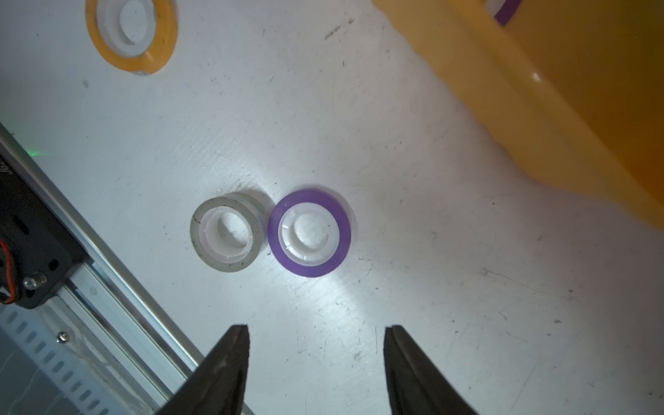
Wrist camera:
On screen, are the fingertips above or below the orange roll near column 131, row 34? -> The fingertips appear below the orange roll near column 131, row 34 in the photo.
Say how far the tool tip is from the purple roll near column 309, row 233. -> About 7 centimetres from the purple roll near column 309, row 233.
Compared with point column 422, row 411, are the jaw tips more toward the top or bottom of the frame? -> The jaw tips are closer to the top edge than point column 422, row 411.
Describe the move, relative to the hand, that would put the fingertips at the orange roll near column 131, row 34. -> It needs 12 centimetres to the left, 11 centimetres up and 11 centimetres forward.
